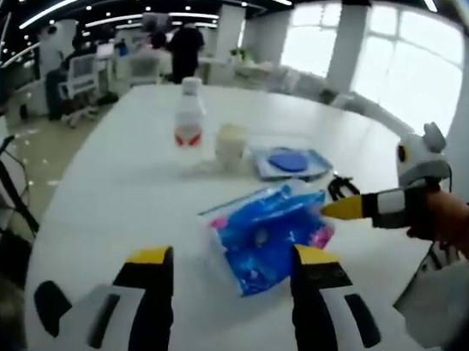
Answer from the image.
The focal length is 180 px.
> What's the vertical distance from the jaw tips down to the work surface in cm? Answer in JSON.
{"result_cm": 11}
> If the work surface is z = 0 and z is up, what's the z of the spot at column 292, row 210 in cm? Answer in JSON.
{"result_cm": 11}
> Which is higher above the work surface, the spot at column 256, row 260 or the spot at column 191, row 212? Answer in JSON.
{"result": "spot at column 256, row 260"}
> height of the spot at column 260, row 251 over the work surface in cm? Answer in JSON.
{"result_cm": 8}
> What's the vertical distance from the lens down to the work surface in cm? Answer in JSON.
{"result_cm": 23}
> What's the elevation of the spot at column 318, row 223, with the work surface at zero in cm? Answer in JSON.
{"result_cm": 9}
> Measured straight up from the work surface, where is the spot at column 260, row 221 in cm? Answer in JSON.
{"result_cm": 10}
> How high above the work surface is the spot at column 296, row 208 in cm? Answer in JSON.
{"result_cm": 11}
